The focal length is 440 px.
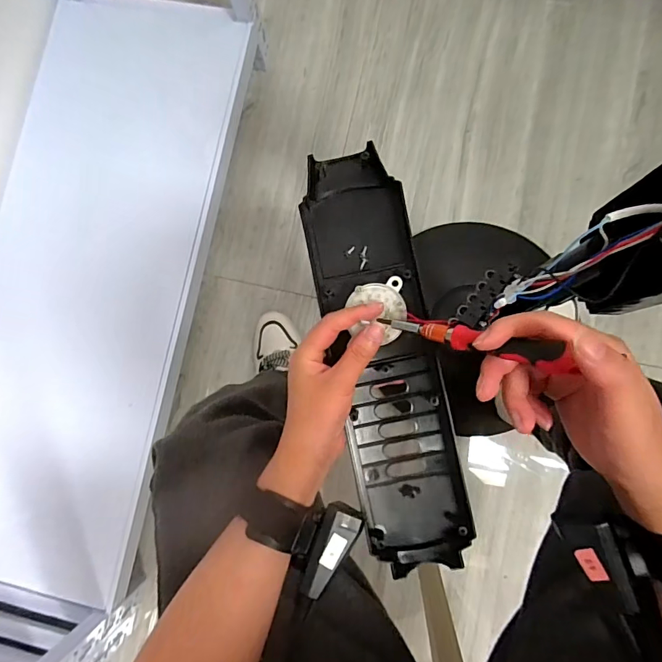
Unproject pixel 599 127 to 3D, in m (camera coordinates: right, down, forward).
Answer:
(0.533, -0.403, 0.876)

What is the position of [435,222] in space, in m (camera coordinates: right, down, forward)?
(0.214, -0.223, 0.909)

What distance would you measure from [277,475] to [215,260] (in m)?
0.673

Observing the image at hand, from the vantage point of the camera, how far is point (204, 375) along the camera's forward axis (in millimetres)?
912

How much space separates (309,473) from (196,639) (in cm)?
12.9

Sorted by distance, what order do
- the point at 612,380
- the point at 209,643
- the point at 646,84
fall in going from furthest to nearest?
the point at 646,84, the point at 209,643, the point at 612,380

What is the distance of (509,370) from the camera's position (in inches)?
11.03

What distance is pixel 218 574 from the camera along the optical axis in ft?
1.047

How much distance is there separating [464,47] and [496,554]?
1.023 meters

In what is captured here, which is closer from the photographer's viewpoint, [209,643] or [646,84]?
[209,643]

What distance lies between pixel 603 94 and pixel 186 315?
3.074 ft

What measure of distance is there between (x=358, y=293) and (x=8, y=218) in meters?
0.820

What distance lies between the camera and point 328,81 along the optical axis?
0.960m

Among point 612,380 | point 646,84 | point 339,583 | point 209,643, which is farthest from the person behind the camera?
point 646,84

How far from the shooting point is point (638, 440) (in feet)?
0.737

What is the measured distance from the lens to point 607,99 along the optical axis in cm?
88.8

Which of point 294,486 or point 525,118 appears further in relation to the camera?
point 525,118

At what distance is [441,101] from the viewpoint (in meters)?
0.928

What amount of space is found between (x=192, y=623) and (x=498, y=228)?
31.59 inches

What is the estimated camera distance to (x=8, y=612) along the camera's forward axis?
819 millimetres

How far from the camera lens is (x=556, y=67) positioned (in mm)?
922

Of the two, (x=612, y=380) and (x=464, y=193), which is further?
(x=464, y=193)

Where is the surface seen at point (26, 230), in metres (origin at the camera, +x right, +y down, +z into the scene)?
(-0.590, -0.196, 0.858)
